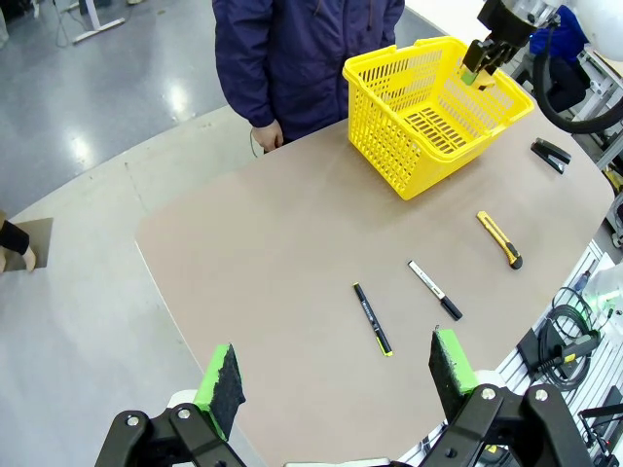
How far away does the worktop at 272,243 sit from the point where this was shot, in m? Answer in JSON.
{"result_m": 0.610}
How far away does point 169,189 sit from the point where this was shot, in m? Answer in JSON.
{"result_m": 1.654}
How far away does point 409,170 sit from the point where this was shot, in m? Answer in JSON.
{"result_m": 0.585}
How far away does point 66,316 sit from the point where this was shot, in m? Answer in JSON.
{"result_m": 1.301}
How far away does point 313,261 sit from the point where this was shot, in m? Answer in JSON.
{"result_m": 0.604}
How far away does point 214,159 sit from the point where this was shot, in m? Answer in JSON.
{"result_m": 1.765}
